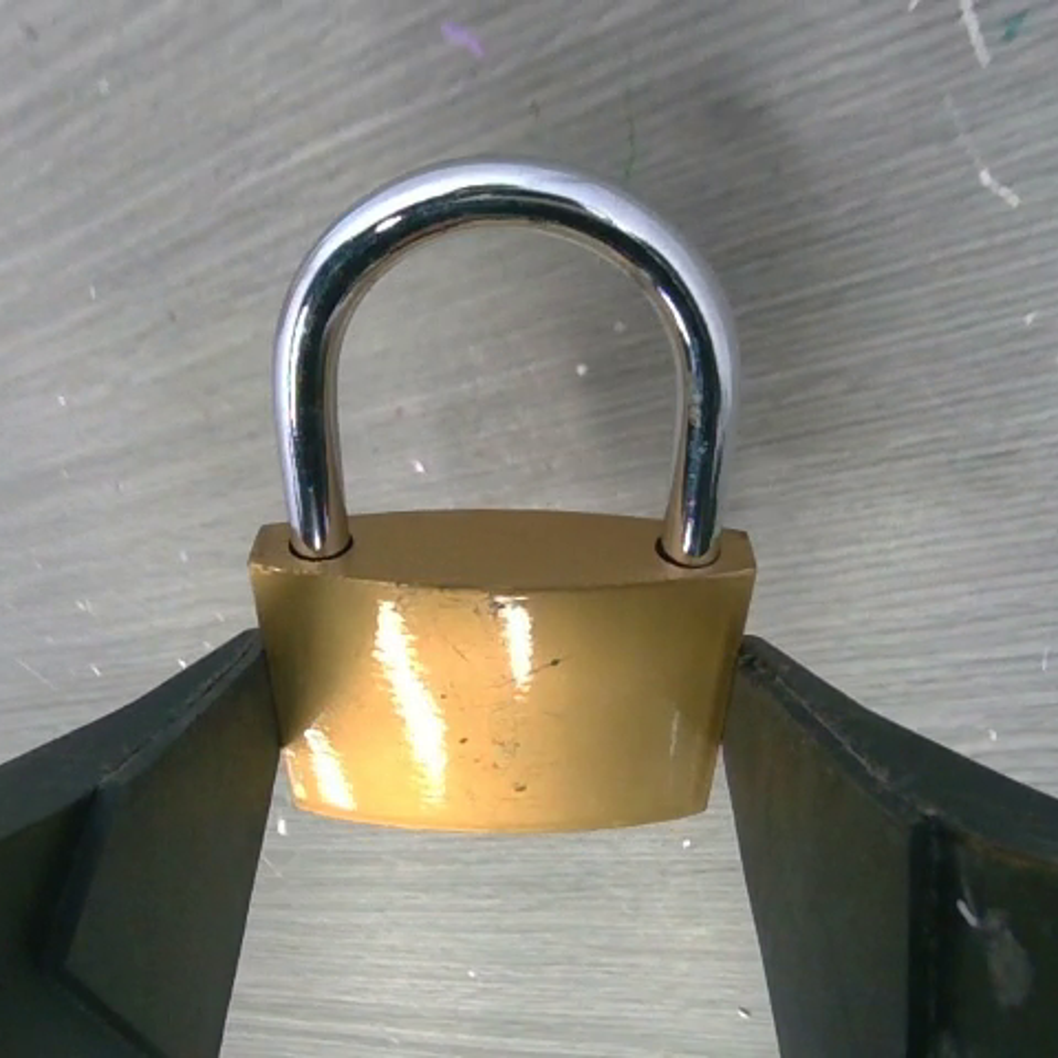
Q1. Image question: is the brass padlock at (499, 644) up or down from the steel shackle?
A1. Down

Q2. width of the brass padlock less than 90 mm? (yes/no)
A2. Yes

